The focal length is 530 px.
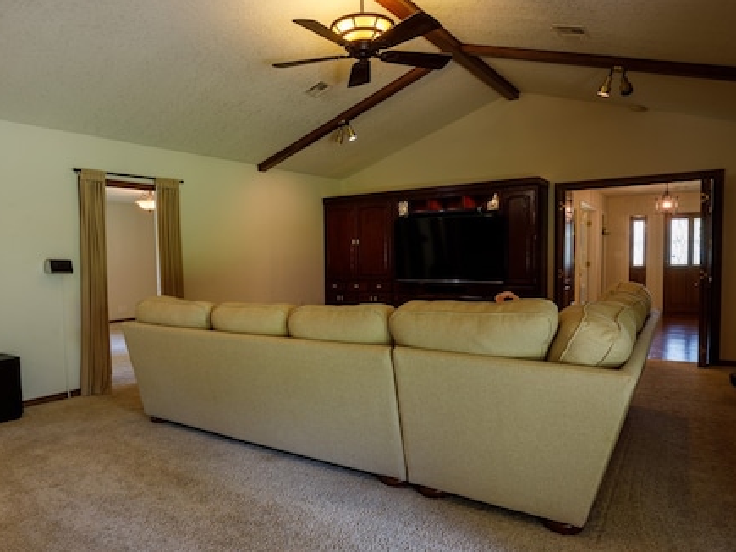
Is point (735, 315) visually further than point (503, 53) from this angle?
Yes

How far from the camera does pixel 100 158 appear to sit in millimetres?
4956

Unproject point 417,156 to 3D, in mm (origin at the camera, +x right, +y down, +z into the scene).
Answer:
(674, -1734, 7846)

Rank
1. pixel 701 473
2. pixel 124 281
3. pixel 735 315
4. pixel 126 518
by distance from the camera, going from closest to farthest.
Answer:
pixel 126 518 < pixel 701 473 < pixel 735 315 < pixel 124 281

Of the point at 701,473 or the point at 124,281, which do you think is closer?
the point at 701,473

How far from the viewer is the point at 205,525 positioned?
7.77 ft

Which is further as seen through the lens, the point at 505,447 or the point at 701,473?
the point at 701,473

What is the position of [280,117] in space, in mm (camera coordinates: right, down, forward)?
(-983, -1727, 5711)

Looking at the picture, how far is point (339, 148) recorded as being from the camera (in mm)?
7122

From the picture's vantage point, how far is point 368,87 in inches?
223

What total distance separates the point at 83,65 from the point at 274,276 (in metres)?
3.87

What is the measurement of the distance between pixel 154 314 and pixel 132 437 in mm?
887

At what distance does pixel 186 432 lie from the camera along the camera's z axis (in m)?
3.65

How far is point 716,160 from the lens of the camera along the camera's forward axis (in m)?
6.15

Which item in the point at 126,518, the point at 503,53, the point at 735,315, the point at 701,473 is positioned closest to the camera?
the point at 126,518

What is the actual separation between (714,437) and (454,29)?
3.59m

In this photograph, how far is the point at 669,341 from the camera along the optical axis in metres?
7.73

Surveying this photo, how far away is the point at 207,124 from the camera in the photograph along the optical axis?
5365 millimetres

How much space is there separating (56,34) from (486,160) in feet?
17.7

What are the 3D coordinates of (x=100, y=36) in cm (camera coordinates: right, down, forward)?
(-191, -171, 358)

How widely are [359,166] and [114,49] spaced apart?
15.4 feet

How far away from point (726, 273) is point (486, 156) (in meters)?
3.01

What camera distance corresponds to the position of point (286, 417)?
309 cm
